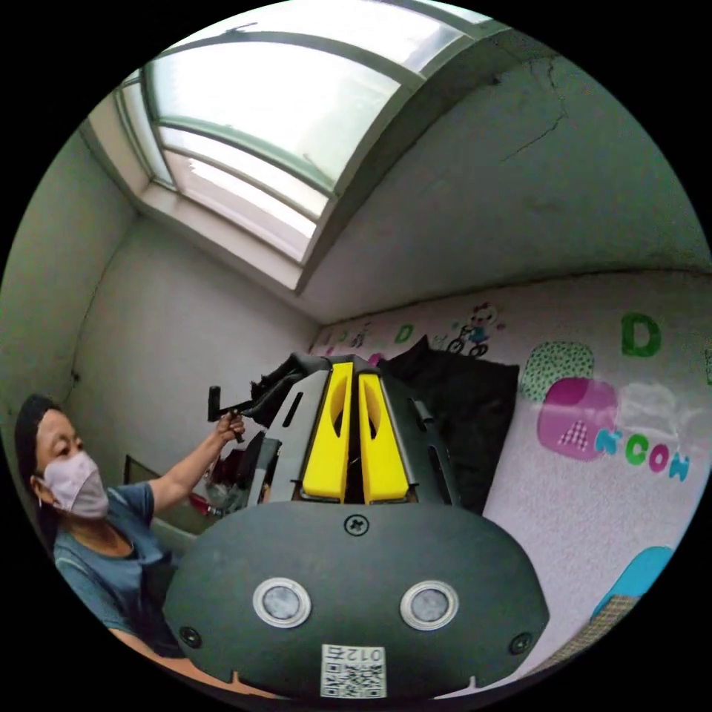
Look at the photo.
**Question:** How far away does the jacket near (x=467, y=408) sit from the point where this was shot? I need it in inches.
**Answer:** 12.7

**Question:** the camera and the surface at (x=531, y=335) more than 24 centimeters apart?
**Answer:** Yes

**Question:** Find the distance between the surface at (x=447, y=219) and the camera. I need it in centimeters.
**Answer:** 37.0

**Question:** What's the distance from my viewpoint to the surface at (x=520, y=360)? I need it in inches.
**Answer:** 13.3

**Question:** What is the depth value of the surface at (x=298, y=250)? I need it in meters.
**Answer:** 1.266

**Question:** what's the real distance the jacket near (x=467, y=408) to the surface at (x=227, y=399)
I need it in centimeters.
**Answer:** 193.2

